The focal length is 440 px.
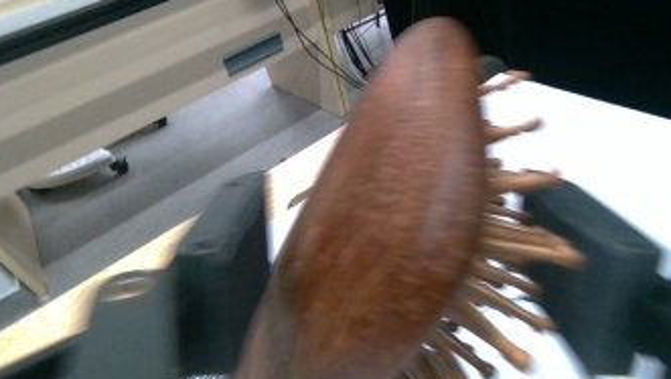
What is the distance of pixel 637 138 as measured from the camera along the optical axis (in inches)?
13.65

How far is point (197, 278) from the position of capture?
7.5cm

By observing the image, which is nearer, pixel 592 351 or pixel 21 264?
pixel 592 351

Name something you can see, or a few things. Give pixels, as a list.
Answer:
- wooden hairbrush (394, 228)

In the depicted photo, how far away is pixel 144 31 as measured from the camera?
119.5cm

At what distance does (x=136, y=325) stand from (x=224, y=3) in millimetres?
1379

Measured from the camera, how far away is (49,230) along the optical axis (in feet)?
5.221

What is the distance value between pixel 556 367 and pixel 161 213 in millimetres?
1463

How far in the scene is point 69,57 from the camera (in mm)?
1123

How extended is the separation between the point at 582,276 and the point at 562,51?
4.546 feet

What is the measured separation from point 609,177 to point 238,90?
1994 millimetres

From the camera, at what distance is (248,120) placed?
1.882m

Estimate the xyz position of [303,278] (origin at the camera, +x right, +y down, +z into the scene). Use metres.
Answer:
(-0.006, 0.016, 0.080)

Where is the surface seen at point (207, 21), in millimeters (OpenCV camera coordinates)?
(-373, -493, 1280)

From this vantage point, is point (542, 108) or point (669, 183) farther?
point (542, 108)

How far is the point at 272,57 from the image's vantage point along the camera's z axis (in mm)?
1459

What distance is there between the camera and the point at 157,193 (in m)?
1.610

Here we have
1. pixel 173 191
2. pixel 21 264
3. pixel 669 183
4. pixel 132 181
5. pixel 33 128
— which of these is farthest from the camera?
pixel 132 181
